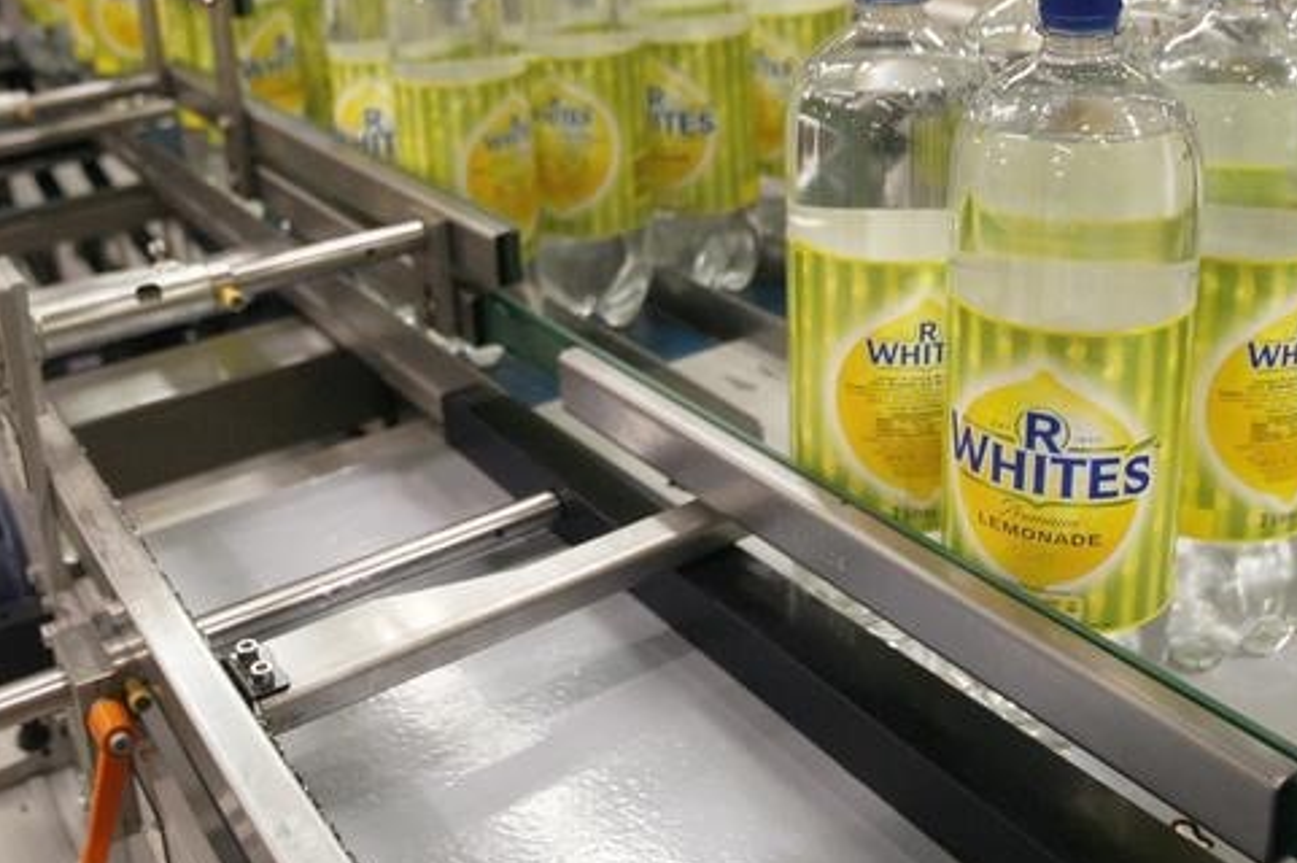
viewer distance to the aluminium profile bar seen at (955,616) (inches): 36
distance between the aluminium profile bar seen at (955,616) and the clear plastic bottle seen at (1255,306) (inches): 9
distance camera to the clear plastic bottle seen at (1255,306) (inches): 39
